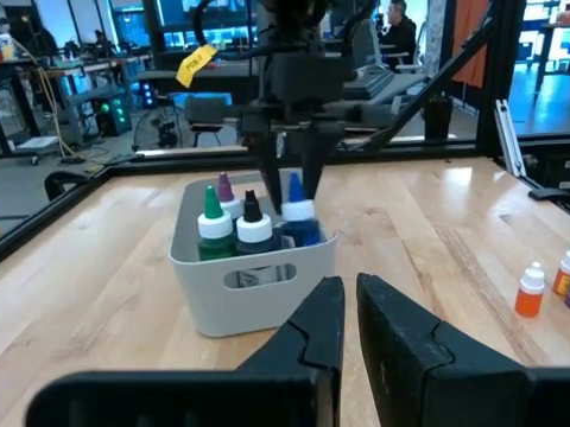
**What's the depth of the surface at (435, 331) in this frame?
a: 1.6 cm
b: 14.4 cm
c: 3.3 cm
d: 6.9 cm**
d

**What's the camera depth reading for the surface at (109, 113)?
a: 267.5 cm
b: 447.9 cm**
b

**How far is the surface at (29, 367) from where the picture was taken?
a: 15.5 cm
b: 7.4 cm
c: 32.6 cm
d: 3.5 cm**
c

**Tell me the distance from the camera to the surface at (138, 34).
a: 473.9 cm
b: 4847.1 cm
c: 2233.0 cm
d: 1028.7 cm**
a

**Check whether the distance from the camera to the surface at (508, 57) exceeds 30 cm.
a: No
b: Yes**
b

**What depth does the camera see the surface at (94, 101) at?
a: 50.3 cm
b: 443.2 cm
c: 214.5 cm
d: 103.8 cm**
b

**How far would I have to move to get from the surface at (324, 112) to the surface at (138, 34) in a straight line?
a: 519.0 cm
b: 912.2 cm**
a

**For this image, determine the depth of the surface at (324, 112).
a: 32.5 cm
b: 14.9 cm
c: 22.0 cm**
a

